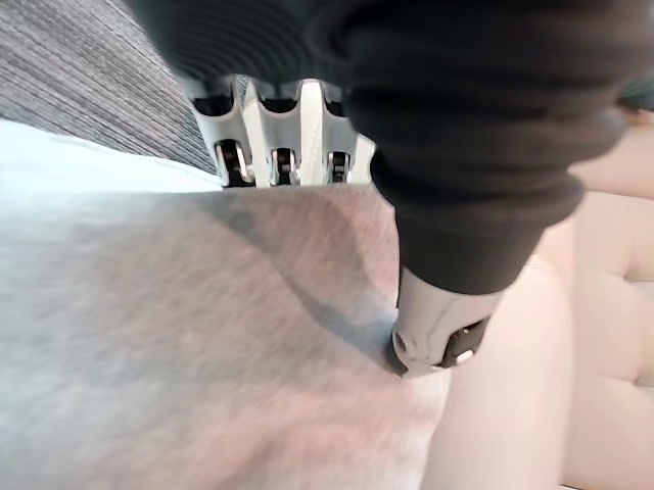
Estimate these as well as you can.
Which is nearer to the camera, would you say: point (x=467, y=256) or point (x=215, y=403)? Reply in plain English. Point (x=467, y=256) is in front.
How far off is the cushion near (x=205, y=336) from whoever took this picture? Round it. Reply in plain English. Depth: 0.11 metres.
Please identify which of point (x=561, y=89) and point (x=91, y=450) is nearest the camera. Reply in plain English. The nearer one is point (x=561, y=89).
Which sits closer to the camera, point (x=240, y=69) or point (x=325, y=373), in this frame? Reply in plain English. The closer one is point (x=240, y=69).
the depth at point (x=166, y=425)? Round it. Reply in plain English. About 0.09 metres from the camera.
The cushion near (x=205, y=336) is how far from point (x=91, y=450)? Round it. Reply in plain English. 0.04 metres
Straight-line distance, point (x=325, y=373) to point (x=561, y=89)? Round it. Reply in plain English. ~0.10 metres
